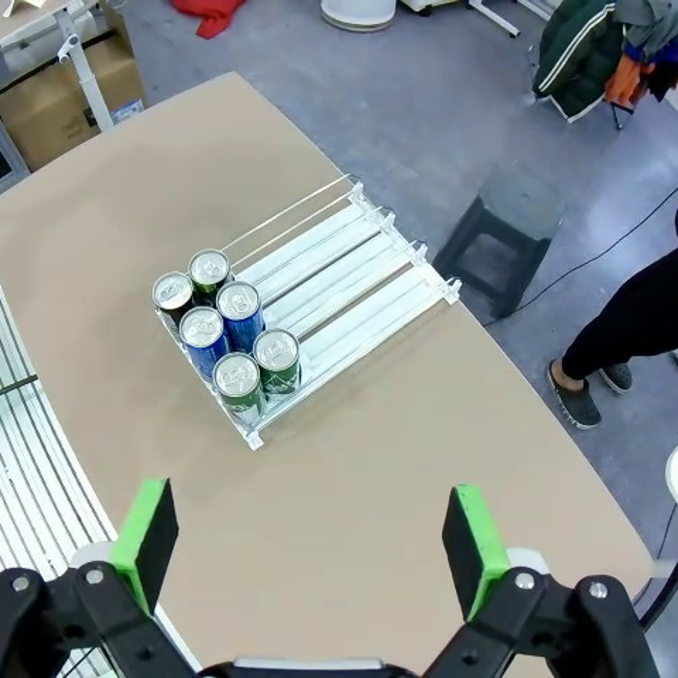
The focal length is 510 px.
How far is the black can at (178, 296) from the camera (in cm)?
62.2
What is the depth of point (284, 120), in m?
0.880
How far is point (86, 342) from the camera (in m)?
0.722
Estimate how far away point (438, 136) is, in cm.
201.8
